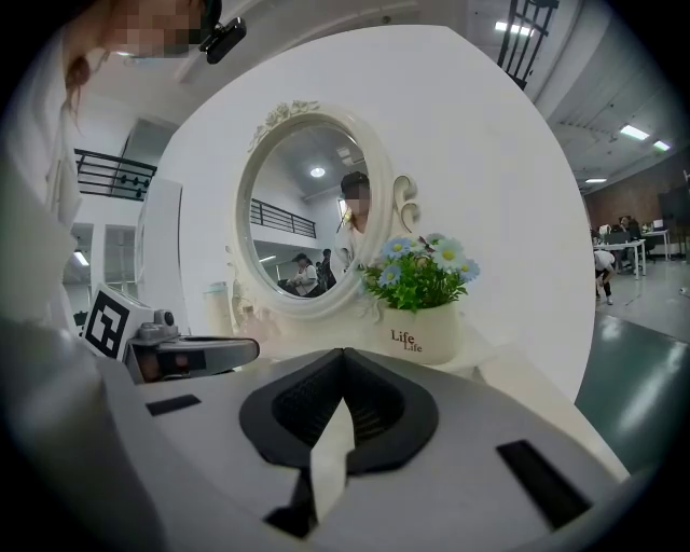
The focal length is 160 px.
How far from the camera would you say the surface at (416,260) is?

19.7 centimeters

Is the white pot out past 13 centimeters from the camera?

Yep

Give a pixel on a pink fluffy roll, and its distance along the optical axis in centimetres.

Not in frame

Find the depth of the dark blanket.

Not visible

